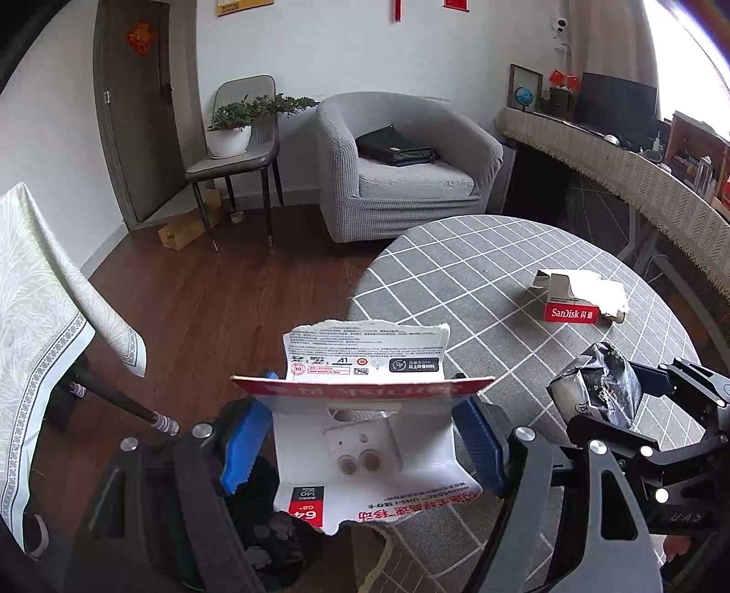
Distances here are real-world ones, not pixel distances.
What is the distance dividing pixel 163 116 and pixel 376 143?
205.0 cm

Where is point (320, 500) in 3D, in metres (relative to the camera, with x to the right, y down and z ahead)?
(-0.015, 0.072, 0.083)

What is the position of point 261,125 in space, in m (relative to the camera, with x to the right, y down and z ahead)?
(-0.508, -0.887, 1.139)

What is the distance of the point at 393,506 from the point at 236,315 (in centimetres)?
97.0

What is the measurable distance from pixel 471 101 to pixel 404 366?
1.699 metres

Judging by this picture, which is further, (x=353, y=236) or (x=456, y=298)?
(x=353, y=236)

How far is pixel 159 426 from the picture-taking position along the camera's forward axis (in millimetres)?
543

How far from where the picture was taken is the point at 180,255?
49.05 inches

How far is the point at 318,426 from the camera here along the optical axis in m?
0.107

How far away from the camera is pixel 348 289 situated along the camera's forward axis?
1.035 meters

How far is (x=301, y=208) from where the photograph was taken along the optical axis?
1.551 metres

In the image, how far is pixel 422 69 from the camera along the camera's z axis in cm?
108.3

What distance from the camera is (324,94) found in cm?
116.0

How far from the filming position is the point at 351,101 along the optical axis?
109.7 centimetres

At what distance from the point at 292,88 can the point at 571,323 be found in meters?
1.555

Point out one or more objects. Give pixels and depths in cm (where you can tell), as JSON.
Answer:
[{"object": "dark bin", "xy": [269, 538]}, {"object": "torn card package", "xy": [365, 411], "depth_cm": 10.8}]

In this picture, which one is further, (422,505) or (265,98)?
(265,98)

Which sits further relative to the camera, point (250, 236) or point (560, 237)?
point (250, 236)
